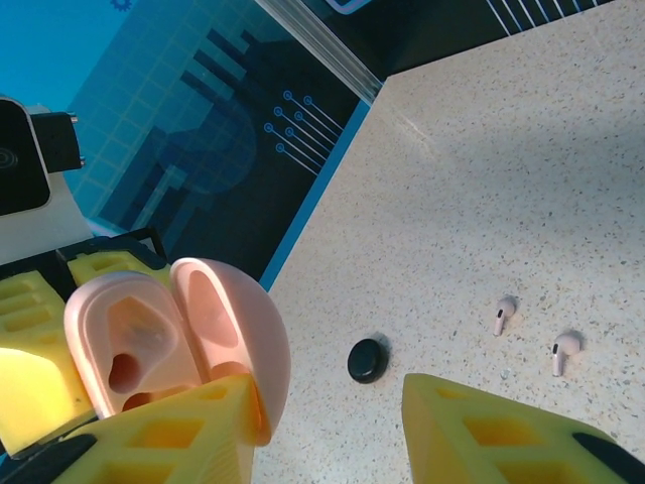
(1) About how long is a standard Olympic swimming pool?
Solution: 50 metres
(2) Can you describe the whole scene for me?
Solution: A gripper with yellow fingers is over a pale tabletop, with an open pink earbud case at the left. Two earbuds and a small round black object lie on the surface. Behind the table edge are dark and blue panels with graphic designs.
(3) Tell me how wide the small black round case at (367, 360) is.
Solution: Approx. 49 mm.
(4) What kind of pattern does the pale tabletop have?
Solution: It is covered in small, scattered speckles.
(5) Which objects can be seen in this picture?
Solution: There is an open pink earbud case, two earbuds, a small round black object and yellow gripper fingers.
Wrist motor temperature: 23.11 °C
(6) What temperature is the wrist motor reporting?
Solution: The wrist motor is reporting 23.11 °C.
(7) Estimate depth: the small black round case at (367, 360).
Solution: Approx. 422 mm.
